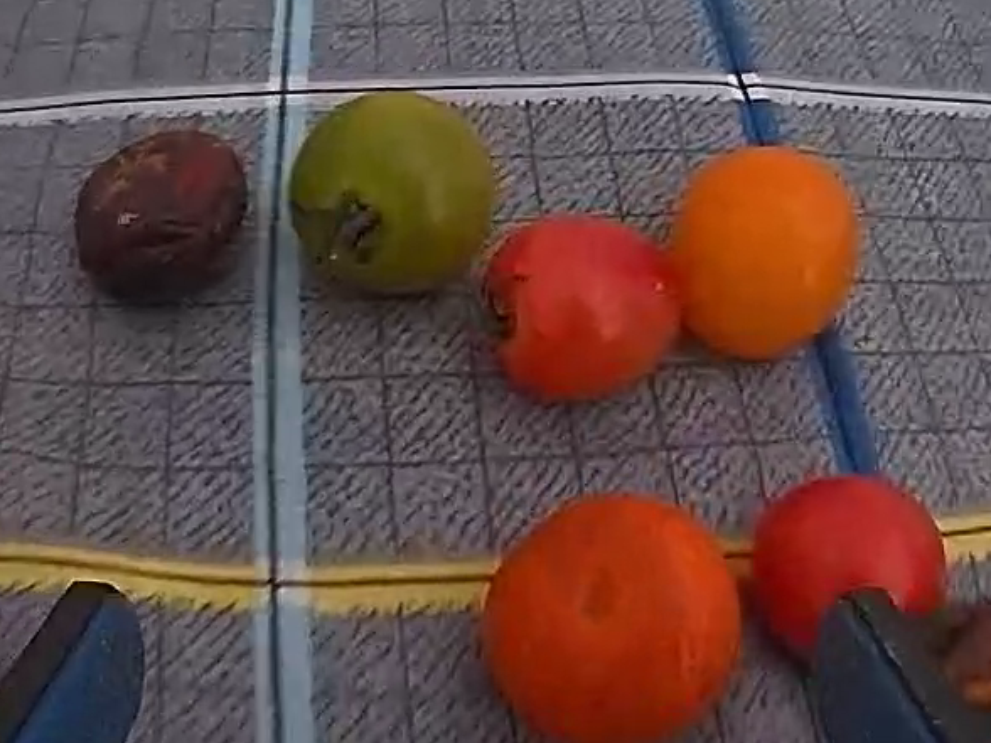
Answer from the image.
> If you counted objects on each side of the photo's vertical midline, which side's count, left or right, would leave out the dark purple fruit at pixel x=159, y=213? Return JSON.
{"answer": "right"}
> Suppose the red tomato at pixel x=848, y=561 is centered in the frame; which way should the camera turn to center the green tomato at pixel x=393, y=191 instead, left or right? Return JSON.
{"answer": "left"}
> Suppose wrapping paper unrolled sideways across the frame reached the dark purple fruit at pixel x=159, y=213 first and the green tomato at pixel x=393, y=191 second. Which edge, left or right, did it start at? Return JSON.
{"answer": "left"}
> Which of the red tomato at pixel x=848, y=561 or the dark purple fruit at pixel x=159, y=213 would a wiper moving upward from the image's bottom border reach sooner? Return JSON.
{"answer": "the red tomato"}
